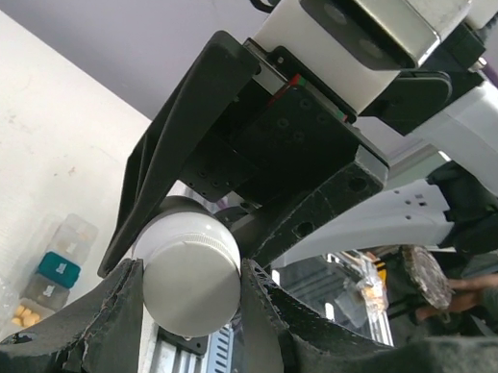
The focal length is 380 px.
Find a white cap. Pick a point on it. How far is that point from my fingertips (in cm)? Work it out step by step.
Where the fingertips would meet: at (193, 267), depth ~ 14.9 cm
White cap: at (189, 254), depth ~ 14.2 cm
Forward = object depth - fingertip depth = 14.2 - 14.9 = -0.7 cm
Right of the fingertips ~ -0.2 cm
Down from the fingertips ~ -0.6 cm
Straight-line distance = sqrt(forward**2 + right**2 + down**2) = sqrt((-0.7)**2 + (-0.2)**2 + (-0.6)**2) = 0.9 cm
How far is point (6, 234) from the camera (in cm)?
39.0
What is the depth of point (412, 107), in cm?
22.5
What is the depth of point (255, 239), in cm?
18.9
